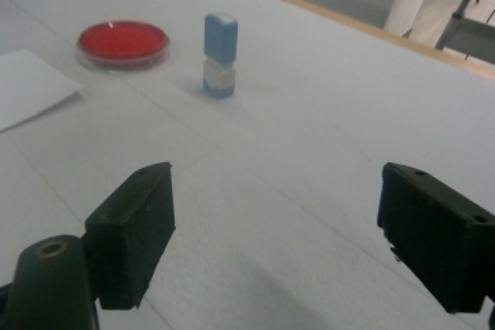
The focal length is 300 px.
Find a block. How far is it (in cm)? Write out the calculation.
Position in the image: (219, 55)
Edge pixels: (205, 55), (235, 55)
Apparent span = 235 - 205 = 30 px
True span ≈ 2.4 cm
Distance from the camera = focal length · true span / apparent span = 300 · 2.4 / 30 = 24.0 cm
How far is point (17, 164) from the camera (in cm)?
17.7
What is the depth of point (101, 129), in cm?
20.6
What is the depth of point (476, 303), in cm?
6.8
